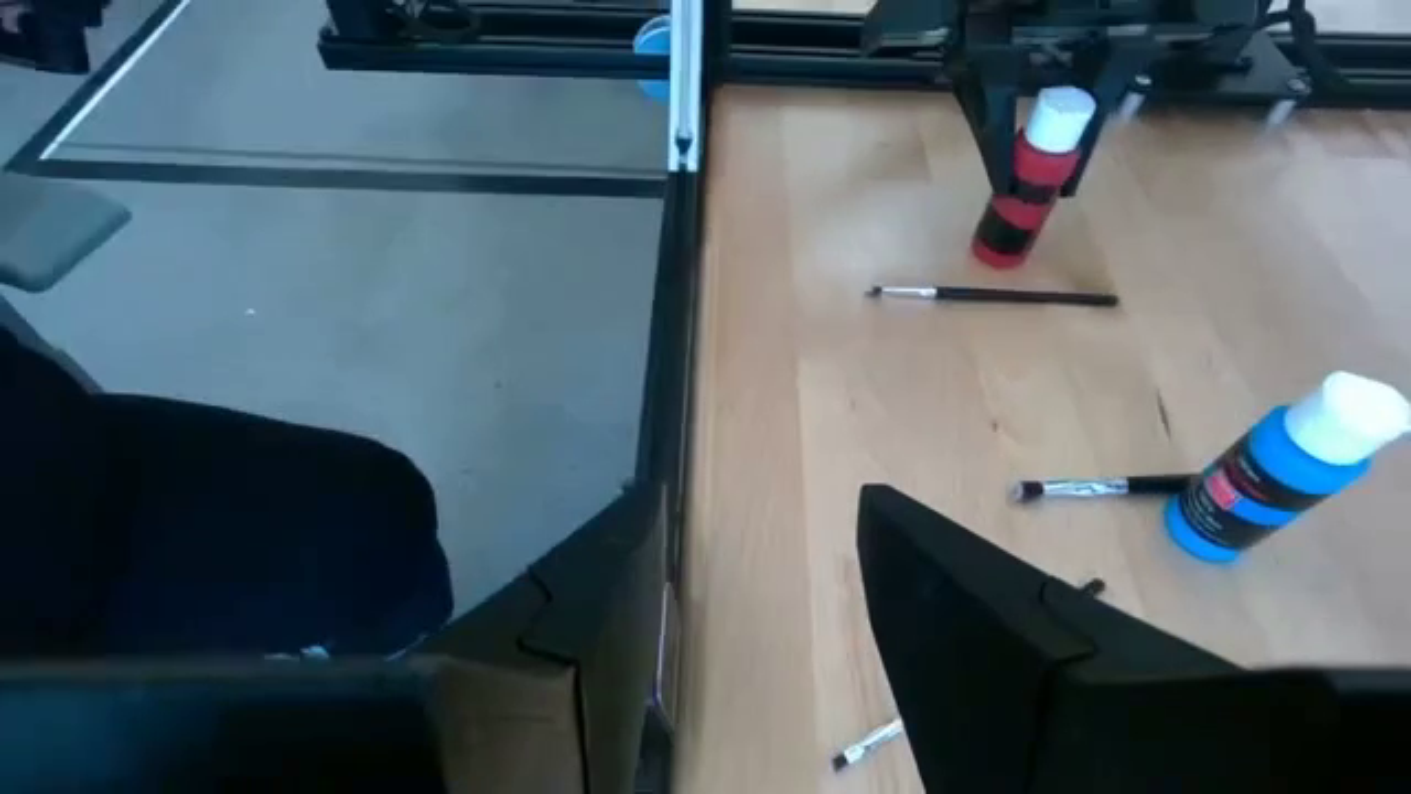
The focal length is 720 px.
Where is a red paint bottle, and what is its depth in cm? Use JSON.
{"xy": [1065, 106], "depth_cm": 34.6}
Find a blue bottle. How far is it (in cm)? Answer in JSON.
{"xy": [1306, 453], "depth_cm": 25.4}
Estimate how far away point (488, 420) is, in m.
1.358
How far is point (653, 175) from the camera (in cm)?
178.9
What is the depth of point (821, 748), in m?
0.266
